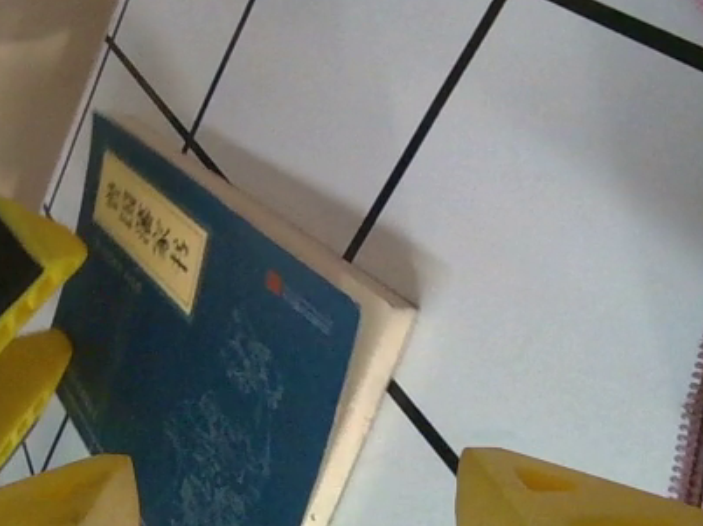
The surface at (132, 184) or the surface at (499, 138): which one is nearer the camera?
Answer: the surface at (499, 138)
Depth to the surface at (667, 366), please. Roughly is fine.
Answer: about 14 cm
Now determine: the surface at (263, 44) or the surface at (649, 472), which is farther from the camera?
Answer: the surface at (263, 44)
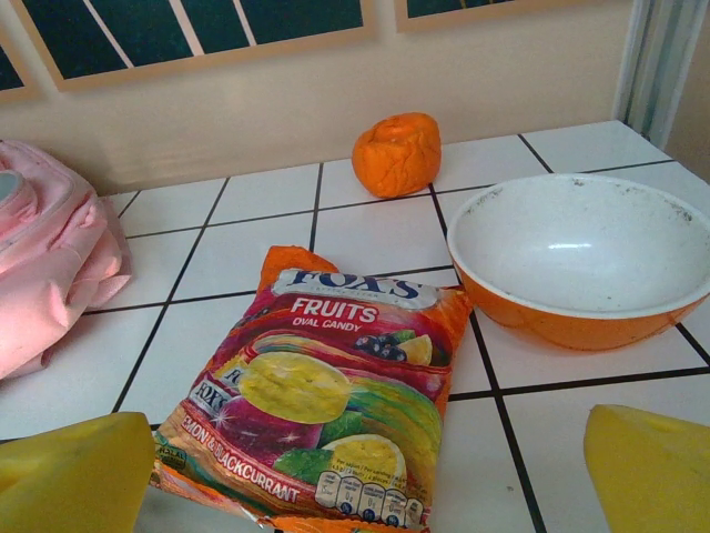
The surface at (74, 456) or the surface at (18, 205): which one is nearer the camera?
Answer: the surface at (74, 456)
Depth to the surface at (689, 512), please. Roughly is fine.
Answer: about 6 cm
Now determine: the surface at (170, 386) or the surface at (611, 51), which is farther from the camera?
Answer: the surface at (611, 51)
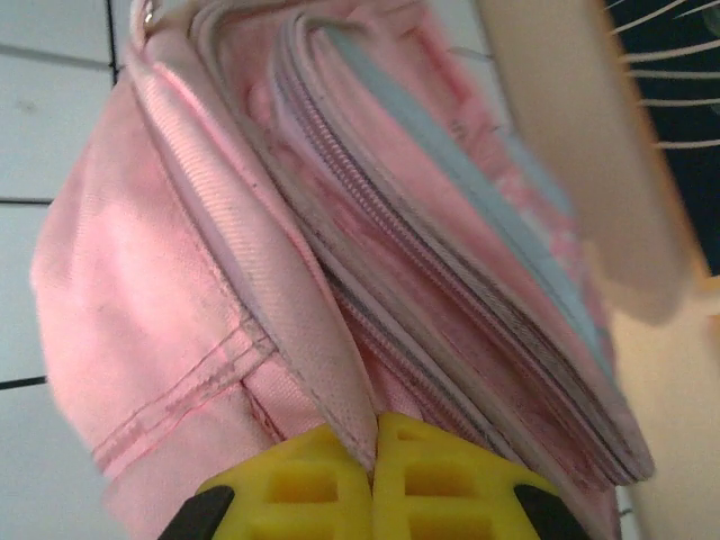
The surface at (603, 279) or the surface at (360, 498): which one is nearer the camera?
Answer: the surface at (360, 498)
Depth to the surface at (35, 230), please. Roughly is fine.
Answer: about 24 cm
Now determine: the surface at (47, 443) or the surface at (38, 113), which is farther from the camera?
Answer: the surface at (38, 113)
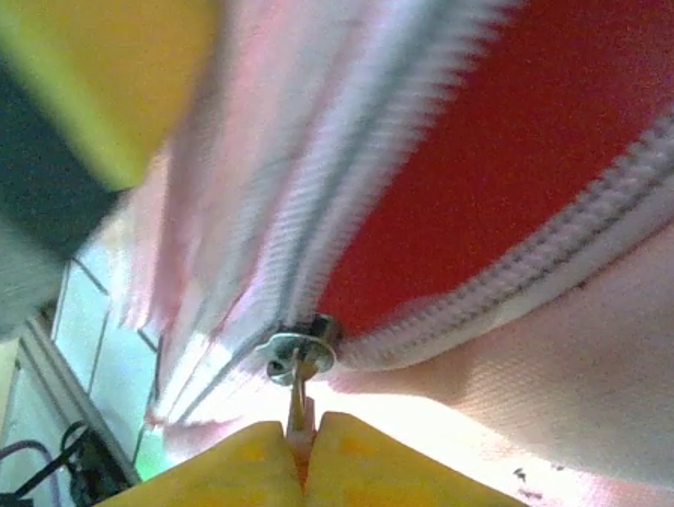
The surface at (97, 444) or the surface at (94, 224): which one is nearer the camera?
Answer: the surface at (94, 224)
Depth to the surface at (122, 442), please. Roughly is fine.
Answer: about 48 cm
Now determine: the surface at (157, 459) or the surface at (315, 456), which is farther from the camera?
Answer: the surface at (157, 459)
